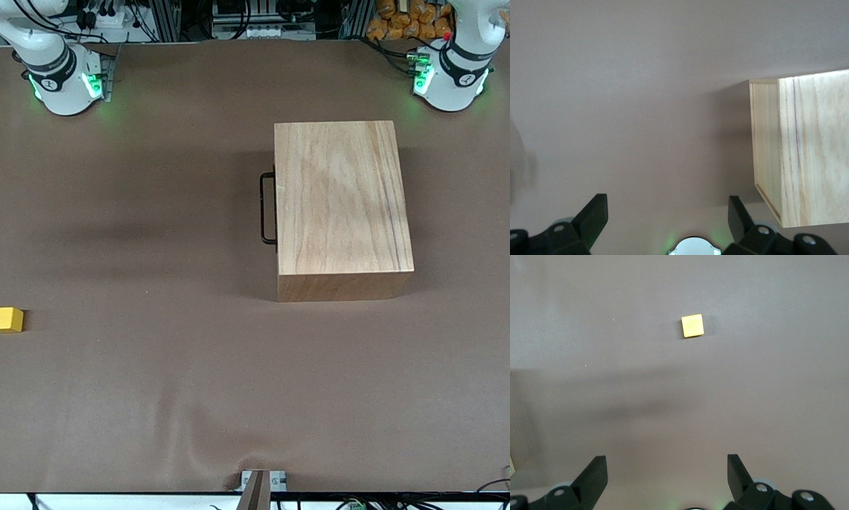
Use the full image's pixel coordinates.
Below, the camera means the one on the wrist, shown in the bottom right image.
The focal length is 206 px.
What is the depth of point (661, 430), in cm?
62.6
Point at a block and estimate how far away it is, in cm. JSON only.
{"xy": [691, 325], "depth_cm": 51.4}
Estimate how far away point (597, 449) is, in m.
0.648
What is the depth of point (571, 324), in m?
0.566
